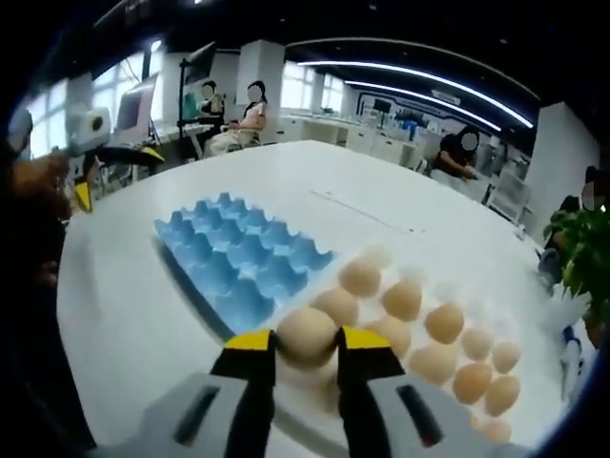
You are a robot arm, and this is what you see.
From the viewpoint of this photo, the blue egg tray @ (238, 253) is 8.7 in away.
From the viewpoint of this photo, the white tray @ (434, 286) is 7.9 in away.
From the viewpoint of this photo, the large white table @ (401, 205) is 17.8 in away.
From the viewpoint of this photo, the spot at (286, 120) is 117.3 in away.
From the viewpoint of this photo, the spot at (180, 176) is 18.7 in away.
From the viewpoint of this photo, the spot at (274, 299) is 6.7 in away.
